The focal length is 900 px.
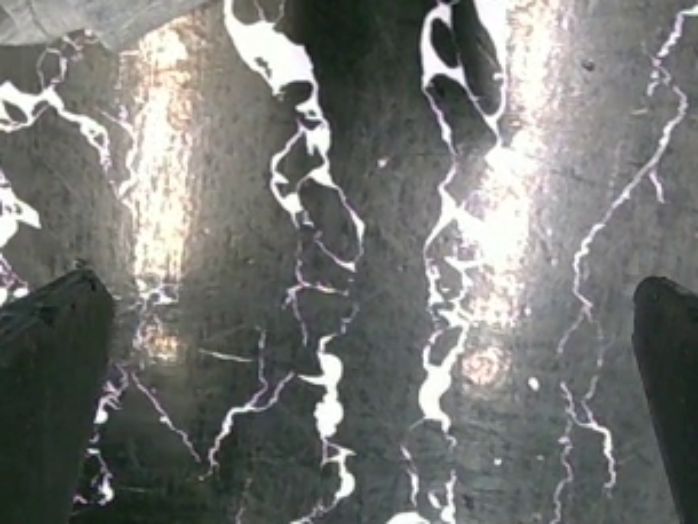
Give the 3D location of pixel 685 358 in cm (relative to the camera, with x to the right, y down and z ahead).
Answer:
(4.8, 1.4, 12.6)

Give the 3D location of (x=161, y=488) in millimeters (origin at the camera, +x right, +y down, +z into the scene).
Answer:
(-60, 73, 298)

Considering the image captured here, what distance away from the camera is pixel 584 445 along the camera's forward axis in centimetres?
28.9

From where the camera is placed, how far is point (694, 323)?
0.403ft

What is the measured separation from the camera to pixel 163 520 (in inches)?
11.91

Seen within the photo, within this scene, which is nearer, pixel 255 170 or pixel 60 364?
pixel 60 364

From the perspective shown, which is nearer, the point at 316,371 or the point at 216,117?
the point at 216,117

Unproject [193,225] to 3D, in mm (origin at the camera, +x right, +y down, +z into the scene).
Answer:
(-45, -11, 265)

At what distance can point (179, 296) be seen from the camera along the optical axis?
273 mm

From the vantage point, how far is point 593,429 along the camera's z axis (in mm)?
286

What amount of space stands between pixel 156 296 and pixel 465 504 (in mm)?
121

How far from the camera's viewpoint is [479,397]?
0.283 meters

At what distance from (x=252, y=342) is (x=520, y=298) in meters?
0.083

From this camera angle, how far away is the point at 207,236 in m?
0.266

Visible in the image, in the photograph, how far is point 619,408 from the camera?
283mm

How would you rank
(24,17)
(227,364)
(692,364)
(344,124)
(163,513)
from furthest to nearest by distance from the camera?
(163,513)
(227,364)
(344,124)
(24,17)
(692,364)

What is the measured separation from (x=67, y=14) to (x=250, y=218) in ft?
0.249

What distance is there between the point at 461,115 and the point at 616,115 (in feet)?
0.146

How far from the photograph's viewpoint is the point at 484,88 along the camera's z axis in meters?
0.247

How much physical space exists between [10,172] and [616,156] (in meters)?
0.175

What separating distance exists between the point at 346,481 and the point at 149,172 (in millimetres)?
118

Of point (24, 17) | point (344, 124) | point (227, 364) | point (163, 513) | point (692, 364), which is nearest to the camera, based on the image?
point (692, 364)

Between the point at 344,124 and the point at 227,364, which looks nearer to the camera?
the point at 344,124
